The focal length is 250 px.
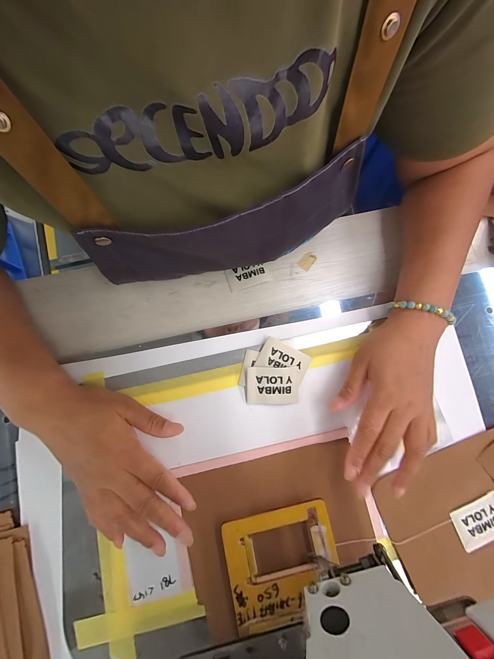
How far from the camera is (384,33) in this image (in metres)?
0.148

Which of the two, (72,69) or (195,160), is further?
(195,160)

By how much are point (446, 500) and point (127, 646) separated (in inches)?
14.05

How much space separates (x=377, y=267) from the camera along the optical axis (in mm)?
327

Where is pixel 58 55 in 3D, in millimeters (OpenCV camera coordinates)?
(-97, -141, 127)

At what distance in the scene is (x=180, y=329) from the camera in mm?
306

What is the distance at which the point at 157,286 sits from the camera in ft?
1.035

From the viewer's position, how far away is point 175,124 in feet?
0.533

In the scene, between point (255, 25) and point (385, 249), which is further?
point (385, 249)

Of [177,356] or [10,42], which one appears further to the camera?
[177,356]

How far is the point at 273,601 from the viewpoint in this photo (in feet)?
0.754

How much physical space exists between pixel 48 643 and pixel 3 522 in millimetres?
121

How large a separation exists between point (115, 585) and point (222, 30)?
0.445 meters

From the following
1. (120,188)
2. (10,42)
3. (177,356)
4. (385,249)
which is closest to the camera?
(10,42)

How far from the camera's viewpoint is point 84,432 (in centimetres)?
22.2

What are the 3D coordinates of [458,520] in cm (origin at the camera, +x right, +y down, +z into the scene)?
(22.6, 20.3, 26.3)

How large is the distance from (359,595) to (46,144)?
35.8cm

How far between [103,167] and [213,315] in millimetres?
179

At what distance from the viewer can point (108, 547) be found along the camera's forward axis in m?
0.250

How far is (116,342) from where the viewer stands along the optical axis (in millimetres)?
298

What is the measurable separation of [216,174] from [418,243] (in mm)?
237

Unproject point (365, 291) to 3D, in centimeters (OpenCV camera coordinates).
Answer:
(15.4, -5.0, 31.9)

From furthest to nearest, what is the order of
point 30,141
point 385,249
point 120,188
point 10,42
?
point 385,249
point 120,188
point 30,141
point 10,42
